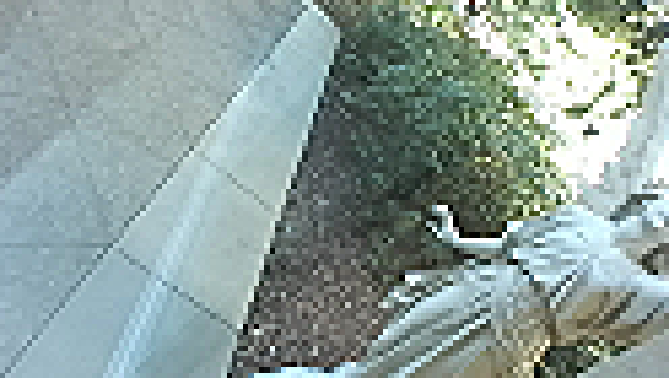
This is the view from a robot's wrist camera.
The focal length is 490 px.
Q1. Need depth of the spot at column 56, row 180 from the camera. Use m.
A1. approximately 1.43 m

Q2. In terms of distance from the camera, does the spot at column 234, row 207 exceed the spot at column 24, row 278?
A2. yes

Q3. how far away is the spot at column 2, row 364 from the camera in this shot
Use m.
A3. approximately 1.08 m

Q4. Tell which is farther away: the spot at column 110, row 51 or the spot at column 105, row 321.
A4. the spot at column 110, row 51

Q5. What's the distance to the spot at column 472, row 283 from the camera position (m)?
A5. approximately 0.99 m

Q6. Determine the distance from the spot at column 24, row 278 to the spot at column 2, row 364. Use m.
A6. approximately 0.21 m

